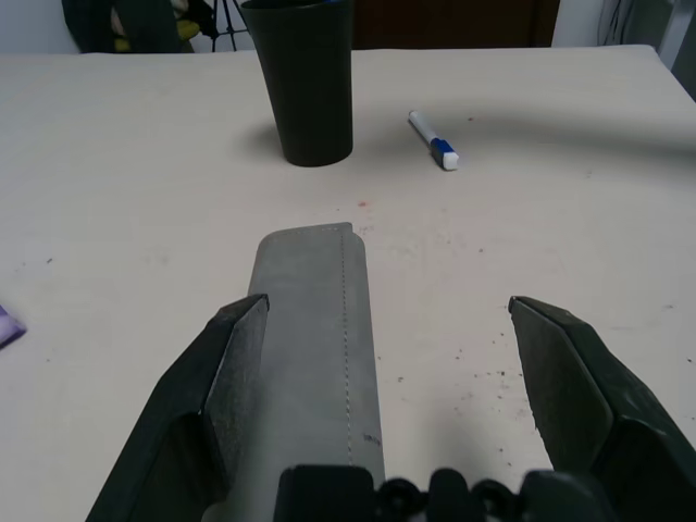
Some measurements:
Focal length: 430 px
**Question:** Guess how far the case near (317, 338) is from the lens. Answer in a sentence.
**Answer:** The camera is 170 millimeters from the case near (317, 338).

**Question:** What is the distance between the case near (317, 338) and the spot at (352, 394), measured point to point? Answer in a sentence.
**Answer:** I get 28 millimeters.

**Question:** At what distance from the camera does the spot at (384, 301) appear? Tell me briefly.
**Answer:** Around 222 millimeters.

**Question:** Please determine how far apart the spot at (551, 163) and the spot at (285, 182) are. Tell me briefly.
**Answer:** Close to 201 millimeters.

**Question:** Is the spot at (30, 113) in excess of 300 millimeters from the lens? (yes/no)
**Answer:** Yes

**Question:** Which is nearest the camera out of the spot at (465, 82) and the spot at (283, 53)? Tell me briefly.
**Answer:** The spot at (283, 53), I think.

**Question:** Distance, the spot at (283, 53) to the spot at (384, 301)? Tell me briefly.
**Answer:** Straight line: 184 millimeters.

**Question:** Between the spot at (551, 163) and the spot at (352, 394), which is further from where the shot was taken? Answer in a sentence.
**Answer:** The spot at (551, 163), it's more distant.

